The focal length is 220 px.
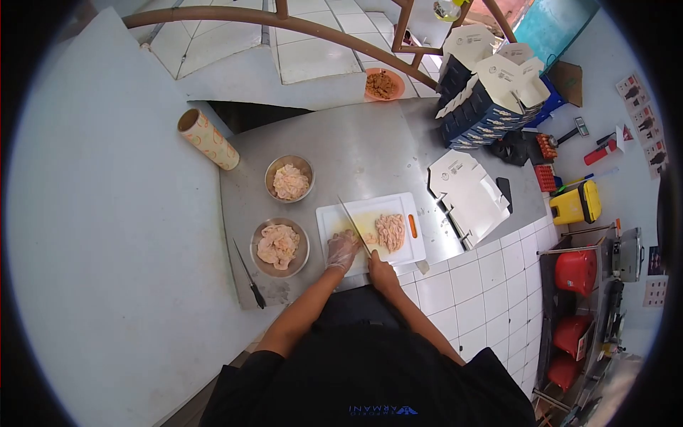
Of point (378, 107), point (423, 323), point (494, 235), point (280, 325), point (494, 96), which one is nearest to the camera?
point (280, 325)

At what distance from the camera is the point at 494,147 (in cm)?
78.8

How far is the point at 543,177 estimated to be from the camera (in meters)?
1.61

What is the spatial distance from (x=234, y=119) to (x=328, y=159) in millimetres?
722

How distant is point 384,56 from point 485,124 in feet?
1.43

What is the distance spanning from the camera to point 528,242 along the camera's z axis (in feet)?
5.08

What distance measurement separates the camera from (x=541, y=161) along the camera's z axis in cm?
163.9

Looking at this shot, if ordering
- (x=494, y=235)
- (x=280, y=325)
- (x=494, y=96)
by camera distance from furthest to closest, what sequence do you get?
1. (x=494, y=235)
2. (x=494, y=96)
3. (x=280, y=325)

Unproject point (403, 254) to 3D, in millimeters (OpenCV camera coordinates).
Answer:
(211, 124, 717)

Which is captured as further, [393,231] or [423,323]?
[393,231]

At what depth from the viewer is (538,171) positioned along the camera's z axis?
161.7cm

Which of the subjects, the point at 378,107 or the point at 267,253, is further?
the point at 378,107

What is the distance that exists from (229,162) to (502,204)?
1120 mm

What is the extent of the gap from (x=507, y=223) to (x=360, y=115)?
0.80 meters

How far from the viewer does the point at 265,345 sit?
34.9 cm

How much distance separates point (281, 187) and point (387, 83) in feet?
2.15

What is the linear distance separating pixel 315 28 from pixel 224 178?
25.66 inches

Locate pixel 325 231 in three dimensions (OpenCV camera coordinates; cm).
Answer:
(-5.4, 4.4, 73.4)

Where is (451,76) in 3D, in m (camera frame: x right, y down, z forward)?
(0.433, -0.555, 0.640)

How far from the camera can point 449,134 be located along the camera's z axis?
0.73m

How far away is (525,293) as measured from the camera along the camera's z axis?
1473 mm

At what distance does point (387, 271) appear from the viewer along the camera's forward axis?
0.63 m

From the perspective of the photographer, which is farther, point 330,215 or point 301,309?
point 330,215
